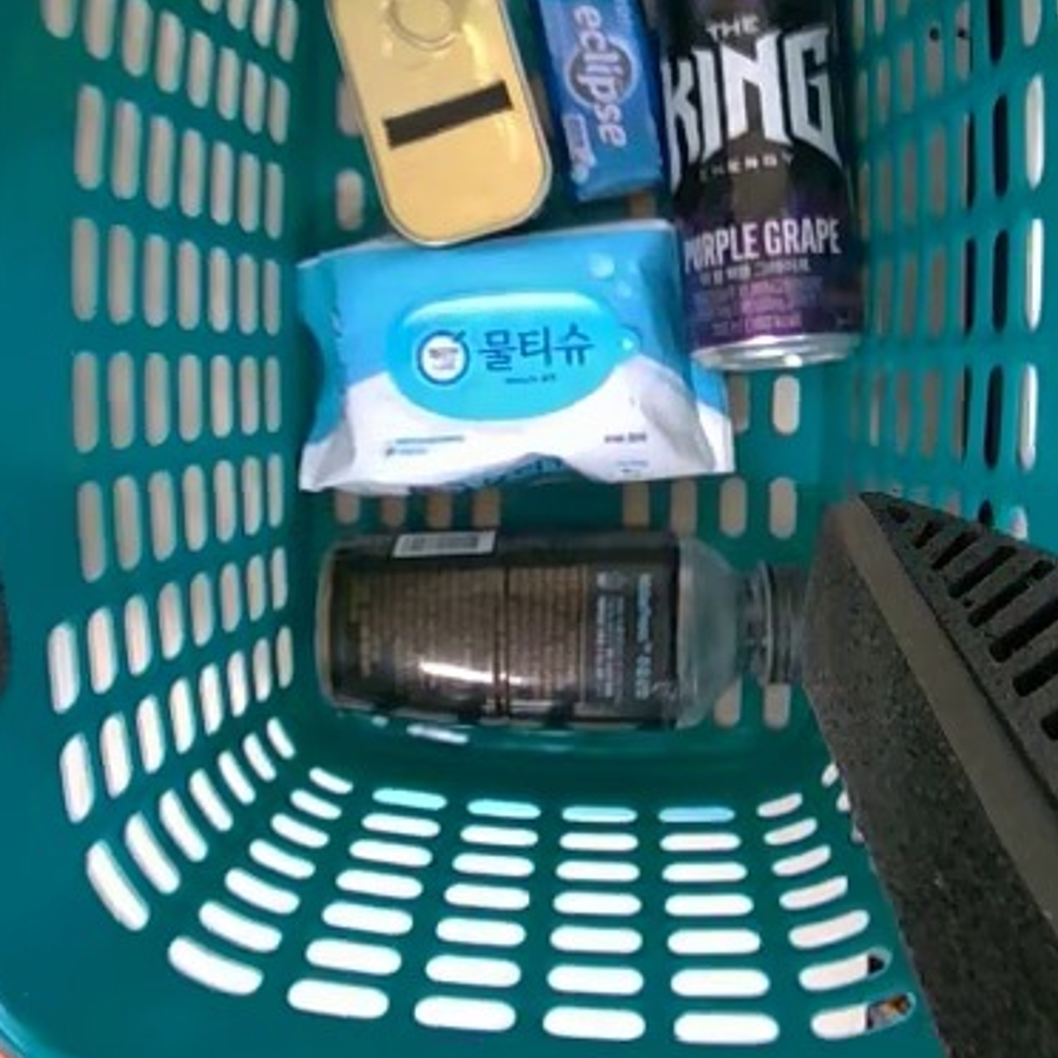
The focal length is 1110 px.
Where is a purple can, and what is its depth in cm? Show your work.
Location: (755, 109)
Opposite edges: (664, 125), (845, 112)
Span in the image = sqrt((845 - 664)^2 + (125 - 112)^2) = 181 px
True span: about 5.7 cm
Depth = focal length * true span / span in the image = 1110 * 5.7 / 181 = 35.0 cm
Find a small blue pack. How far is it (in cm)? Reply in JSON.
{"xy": [598, 78], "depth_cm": 38.3}
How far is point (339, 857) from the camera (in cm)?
35.8
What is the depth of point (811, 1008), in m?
0.285
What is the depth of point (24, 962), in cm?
25.6
